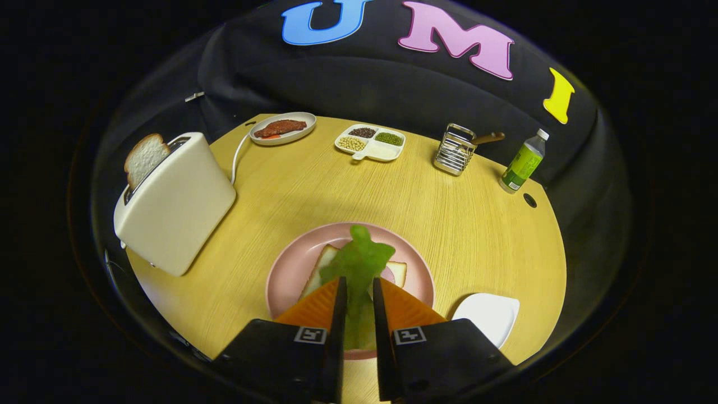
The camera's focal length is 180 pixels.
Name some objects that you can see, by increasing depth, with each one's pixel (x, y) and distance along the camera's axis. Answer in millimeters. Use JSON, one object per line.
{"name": "pink plate", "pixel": [289, 274], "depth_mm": 202}
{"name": "bread slice", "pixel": [399, 270], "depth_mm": 218}
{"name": "metal wire basket", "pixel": [454, 154], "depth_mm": 359}
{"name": "white divided dish", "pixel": [374, 150], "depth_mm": 405}
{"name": "white oval plate", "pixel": [310, 119], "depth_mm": 498}

